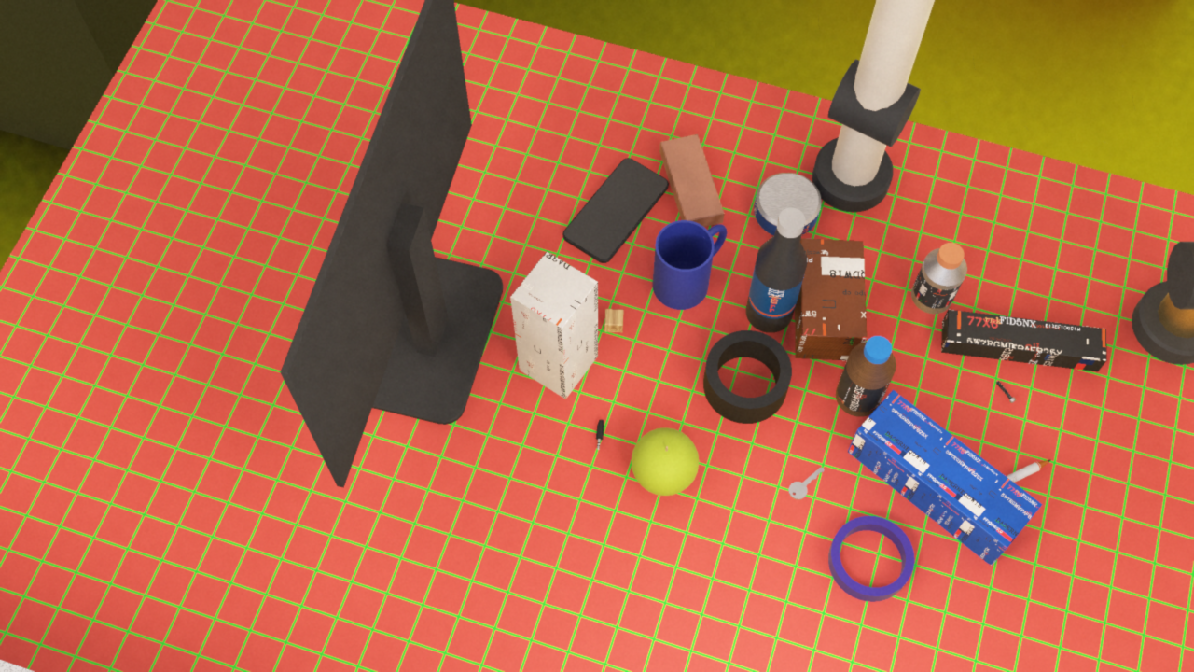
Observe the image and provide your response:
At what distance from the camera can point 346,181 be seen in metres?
1.86

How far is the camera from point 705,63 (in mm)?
2844

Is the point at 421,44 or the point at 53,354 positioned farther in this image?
the point at 53,354

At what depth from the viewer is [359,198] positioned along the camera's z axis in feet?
4.47

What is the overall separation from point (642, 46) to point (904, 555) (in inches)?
60.54

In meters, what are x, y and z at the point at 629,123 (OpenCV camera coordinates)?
(0.044, -0.290, 1.896)

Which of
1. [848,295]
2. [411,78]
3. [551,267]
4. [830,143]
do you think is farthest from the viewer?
[830,143]

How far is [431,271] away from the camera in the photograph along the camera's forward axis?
5.281ft

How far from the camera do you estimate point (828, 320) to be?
1690mm

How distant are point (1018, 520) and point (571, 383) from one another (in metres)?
0.55

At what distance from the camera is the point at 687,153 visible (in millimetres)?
1844

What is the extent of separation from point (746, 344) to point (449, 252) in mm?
408

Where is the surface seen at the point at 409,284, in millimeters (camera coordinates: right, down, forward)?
(-211, -58, 1563)

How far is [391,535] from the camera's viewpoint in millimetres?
1642

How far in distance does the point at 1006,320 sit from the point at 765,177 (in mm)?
368

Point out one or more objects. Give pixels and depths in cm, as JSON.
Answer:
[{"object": "key", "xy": [801, 486], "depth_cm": 166.4}, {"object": "block", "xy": [691, 180], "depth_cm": 182.6}]

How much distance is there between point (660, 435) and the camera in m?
1.62

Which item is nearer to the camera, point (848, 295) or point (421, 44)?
point (421, 44)
